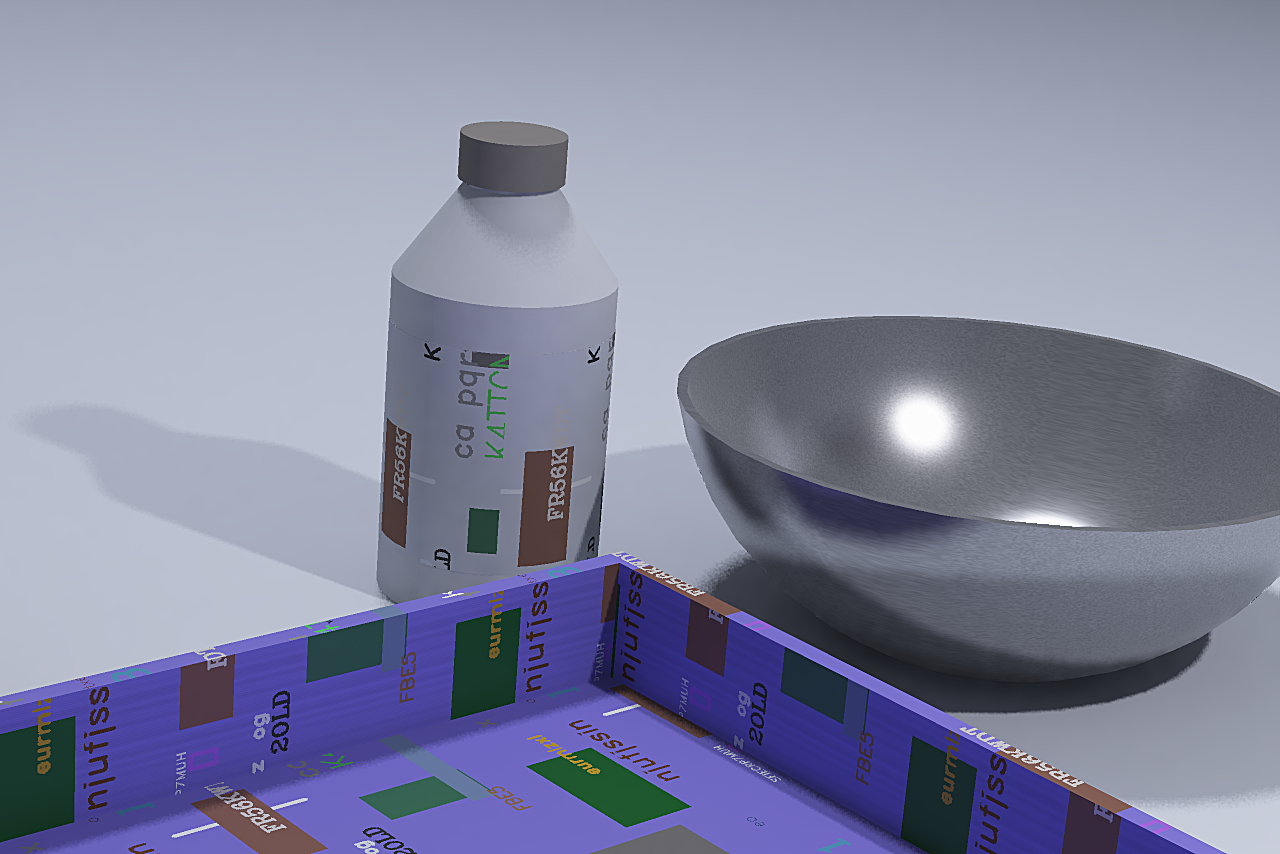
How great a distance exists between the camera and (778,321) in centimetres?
107.8

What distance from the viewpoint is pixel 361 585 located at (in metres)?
0.784

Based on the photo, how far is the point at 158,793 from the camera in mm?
640

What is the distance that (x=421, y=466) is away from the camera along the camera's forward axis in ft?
2.477

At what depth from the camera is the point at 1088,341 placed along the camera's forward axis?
85.3 cm

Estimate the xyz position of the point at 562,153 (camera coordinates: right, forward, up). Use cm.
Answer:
(-2.1, 74.7, 7.5)

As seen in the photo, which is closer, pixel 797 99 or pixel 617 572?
pixel 617 572

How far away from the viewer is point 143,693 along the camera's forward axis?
2.061 feet

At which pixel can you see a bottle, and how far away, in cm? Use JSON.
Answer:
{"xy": [496, 376], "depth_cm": 74.0}

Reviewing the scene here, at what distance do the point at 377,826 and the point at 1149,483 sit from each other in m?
0.304

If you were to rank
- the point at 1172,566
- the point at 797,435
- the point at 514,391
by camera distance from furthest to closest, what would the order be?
the point at 797,435, the point at 514,391, the point at 1172,566

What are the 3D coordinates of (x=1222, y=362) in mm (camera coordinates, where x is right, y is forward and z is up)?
(229, 1071, 25)

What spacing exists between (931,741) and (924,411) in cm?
23.3

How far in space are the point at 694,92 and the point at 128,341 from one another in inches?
22.64

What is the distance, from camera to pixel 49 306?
102.1 cm

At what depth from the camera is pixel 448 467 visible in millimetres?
751

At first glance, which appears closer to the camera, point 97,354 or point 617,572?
point 617,572

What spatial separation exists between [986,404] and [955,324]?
2.7 cm
